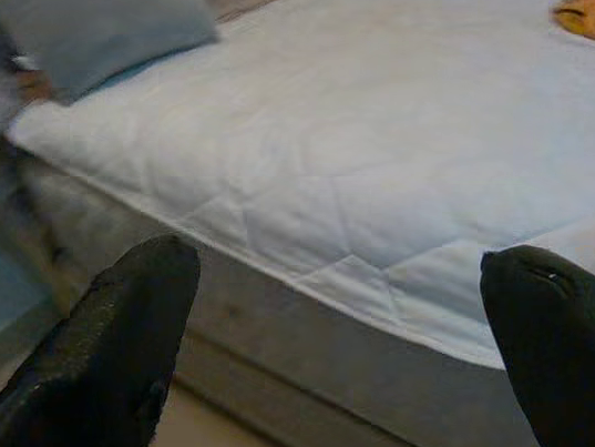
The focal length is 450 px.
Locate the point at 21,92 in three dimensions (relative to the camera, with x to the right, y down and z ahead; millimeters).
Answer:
(-493, -233, 815)

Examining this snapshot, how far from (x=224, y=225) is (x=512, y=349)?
1.547 feet

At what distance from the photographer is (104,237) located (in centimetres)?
74.7

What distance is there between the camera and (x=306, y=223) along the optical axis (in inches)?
18.81

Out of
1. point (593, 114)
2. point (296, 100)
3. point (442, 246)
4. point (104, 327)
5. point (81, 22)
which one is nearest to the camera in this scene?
point (104, 327)

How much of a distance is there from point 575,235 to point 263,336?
375 millimetres

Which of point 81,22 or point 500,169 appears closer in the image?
point 500,169

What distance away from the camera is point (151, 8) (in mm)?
875

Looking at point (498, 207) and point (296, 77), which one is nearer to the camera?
point (498, 207)

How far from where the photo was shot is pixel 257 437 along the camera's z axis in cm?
84.8

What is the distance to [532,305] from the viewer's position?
0.080 m

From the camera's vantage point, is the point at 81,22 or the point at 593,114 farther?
the point at 81,22

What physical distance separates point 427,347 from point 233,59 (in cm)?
66.4

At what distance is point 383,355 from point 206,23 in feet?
2.645

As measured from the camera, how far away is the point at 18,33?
78.1cm

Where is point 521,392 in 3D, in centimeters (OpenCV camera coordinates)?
(4.2, 3.2, 8.4)

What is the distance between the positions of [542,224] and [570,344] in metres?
0.353

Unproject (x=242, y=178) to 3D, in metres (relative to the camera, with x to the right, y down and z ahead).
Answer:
(-0.066, -0.053, 0.538)

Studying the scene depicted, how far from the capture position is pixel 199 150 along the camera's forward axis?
1.936 feet

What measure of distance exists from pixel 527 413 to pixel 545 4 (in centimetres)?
102.4

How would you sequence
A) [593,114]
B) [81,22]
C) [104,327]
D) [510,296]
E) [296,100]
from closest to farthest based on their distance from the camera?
[104,327] < [510,296] < [593,114] < [296,100] < [81,22]

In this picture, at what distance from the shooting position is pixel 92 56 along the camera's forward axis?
815 mm

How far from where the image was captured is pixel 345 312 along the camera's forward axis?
0.453m
